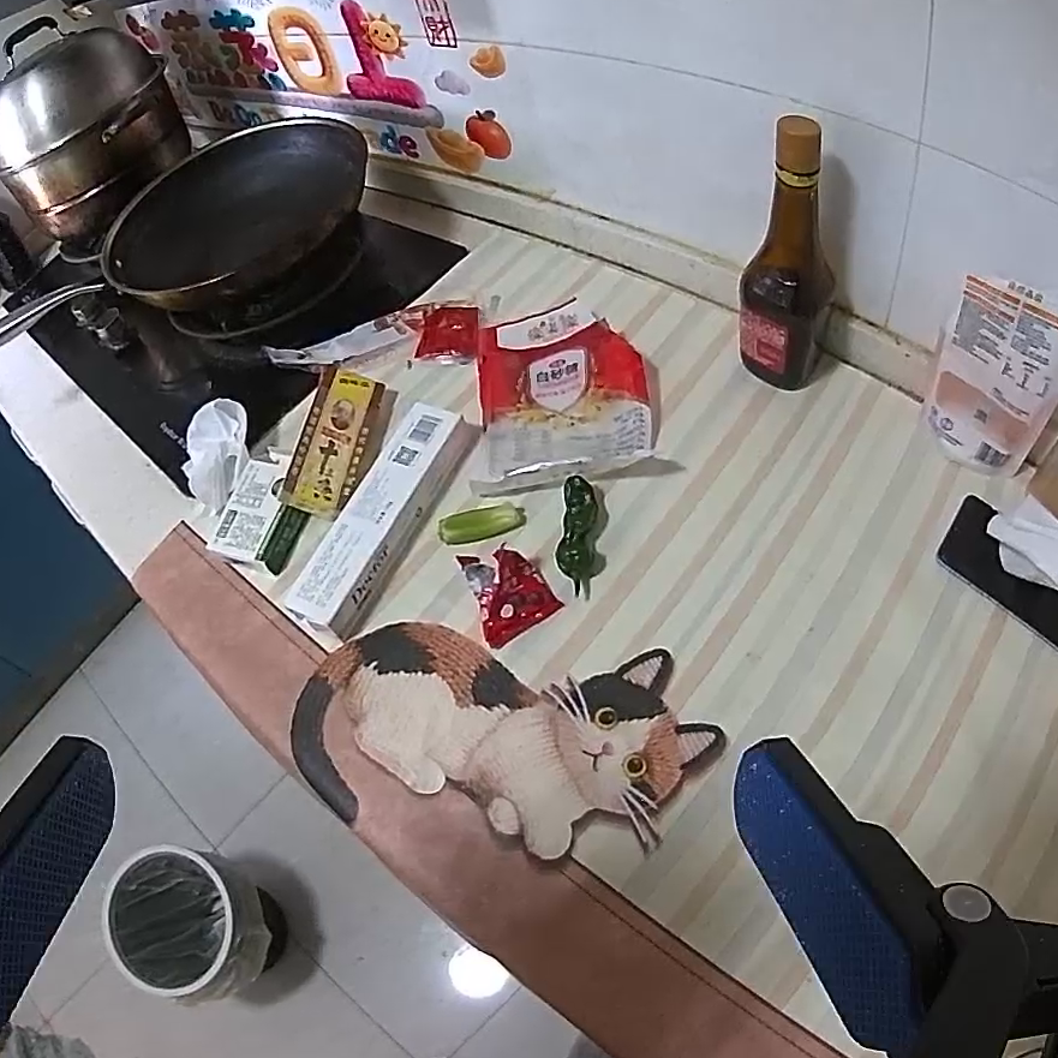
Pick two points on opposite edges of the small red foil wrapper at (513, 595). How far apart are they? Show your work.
Actual size ≈ 6.4 cm
Endpoints: (497, 548), (526, 629)
Size in pixels = √((526 - 497)² + (629 - 548)²) = 86 px
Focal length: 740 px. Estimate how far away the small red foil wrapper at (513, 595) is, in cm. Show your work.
Depth = focal length · actual size / size in pixels = 740 · 6.4 / 86 = 55.1 cm
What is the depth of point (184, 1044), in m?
1.10
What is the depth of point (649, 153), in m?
0.59
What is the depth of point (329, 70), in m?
0.80
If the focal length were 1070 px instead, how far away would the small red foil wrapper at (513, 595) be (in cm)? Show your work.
Depth = focal length · actual size / size in pixels = 1070 · 6.4 / 86 = 79.6 cm
